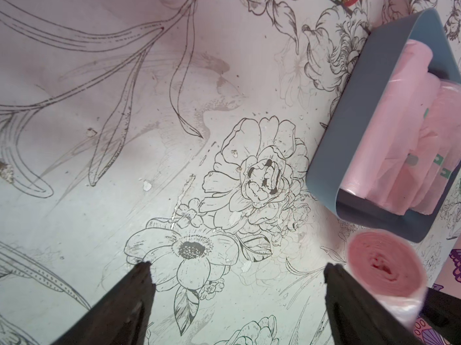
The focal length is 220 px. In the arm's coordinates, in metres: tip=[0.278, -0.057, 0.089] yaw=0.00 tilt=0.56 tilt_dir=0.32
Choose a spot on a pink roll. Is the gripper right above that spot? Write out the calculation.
Pink roll: pixel (385, 265)
Where the gripper would land: (185, 196)
Offset right in the image ≈ 0.132 m
Offset up in the image ≈ -0.056 m
Image right, in the arm's axes = (cos(yaw), sin(yaw)) = (cos(0.00), sin(0.00)) = (1.000, 0.000)
Image up, in the arm's axes = (-sin(yaw), cos(yaw)) = (0.000, 1.000)
Move = offset right * image right + offset up * image up = 0.132 * (1.000, 0.000) + (-0.056) * (0.000, 1.000) = (0.132, -0.056) m
Target = tip + move = (0.278, -0.057) + (0.132, -0.056) = (0.410, -0.113) m
Length of the move = sqrt(0.132^2 + (-0.056)^2) = 0.143 m
Lined up (within 0.02 m)? 0.143 >= 0.02, so no
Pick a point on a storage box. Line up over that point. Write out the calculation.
Storage box: pixel (332, 147)
Where the gripper would land: (185, 196)
Offset right in the image ≈ 0.133 m
Offset up in the image ≈ 0.021 m
Image right, in the arm's axes = (cos(yaw), sin(yaw)) = (cos(0.00), sin(0.00)) = (1.000, 0.000)
Image up, in the arm's axes = (-sin(yaw), cos(yaw)) = (0.000, 1.000)
Move = offset right * image right + offset up * image up = 0.133 * (1.000, 0.000) + 0.021 * (0.000, 1.000) = (0.133, 0.021) m
Target = tip + move = (0.278, -0.057) + (0.133, 0.021) = (0.411, -0.036) m
Length of the move = sqrt(0.133^2 + 0.021^2) = 0.135 m
Already lined up (within 0.02 m)? 0.135 >= 0.02, so no
